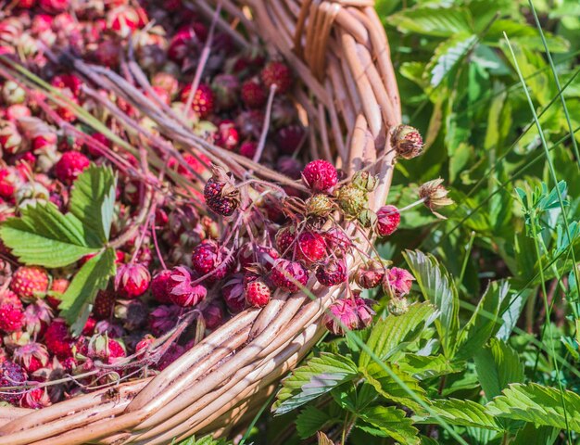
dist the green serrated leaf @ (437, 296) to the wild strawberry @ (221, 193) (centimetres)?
approx. 8.7 centimeters
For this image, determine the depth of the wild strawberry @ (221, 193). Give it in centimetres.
approx. 32.6 centimeters
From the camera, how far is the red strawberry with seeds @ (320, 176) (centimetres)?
approx. 33.6 centimeters
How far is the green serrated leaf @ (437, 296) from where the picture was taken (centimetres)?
approx. 35.4 centimeters
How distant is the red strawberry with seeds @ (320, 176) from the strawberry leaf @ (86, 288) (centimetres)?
approx. 10.1 centimeters
